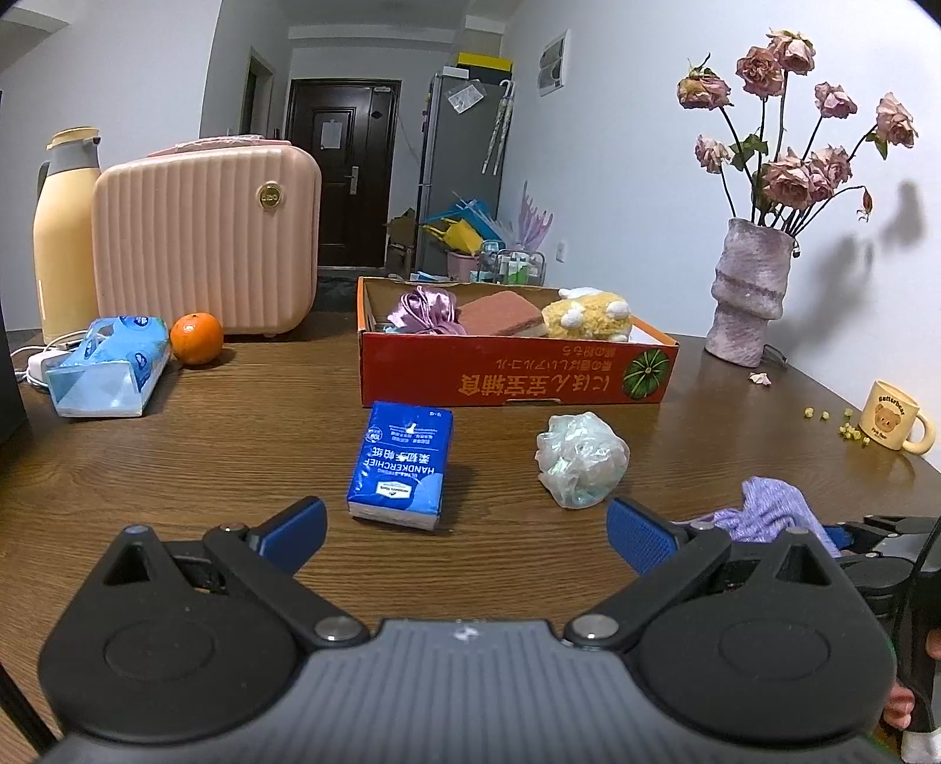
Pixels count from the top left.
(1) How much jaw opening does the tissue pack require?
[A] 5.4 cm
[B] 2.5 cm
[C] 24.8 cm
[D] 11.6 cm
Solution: [A] 5.4 cm
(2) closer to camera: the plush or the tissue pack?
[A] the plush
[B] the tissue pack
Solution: [B] the tissue pack
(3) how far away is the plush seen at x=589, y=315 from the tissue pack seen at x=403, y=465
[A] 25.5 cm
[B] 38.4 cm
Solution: [A] 25.5 cm
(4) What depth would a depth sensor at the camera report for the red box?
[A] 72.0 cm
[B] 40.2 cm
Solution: [B] 40.2 cm
